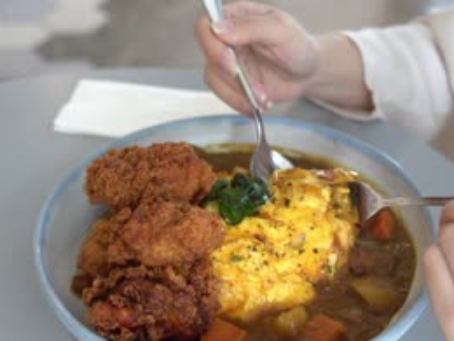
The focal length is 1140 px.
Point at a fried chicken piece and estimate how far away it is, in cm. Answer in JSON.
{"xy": [152, 305], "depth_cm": 67.9}
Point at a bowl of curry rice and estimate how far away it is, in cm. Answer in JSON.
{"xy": [231, 256], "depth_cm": 74.7}
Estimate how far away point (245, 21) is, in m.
0.857
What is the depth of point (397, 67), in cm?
94.6
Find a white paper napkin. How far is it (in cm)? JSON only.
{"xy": [130, 107], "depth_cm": 93.0}
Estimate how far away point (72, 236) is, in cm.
75.5
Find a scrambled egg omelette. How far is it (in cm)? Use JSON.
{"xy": [287, 243], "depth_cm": 76.4}
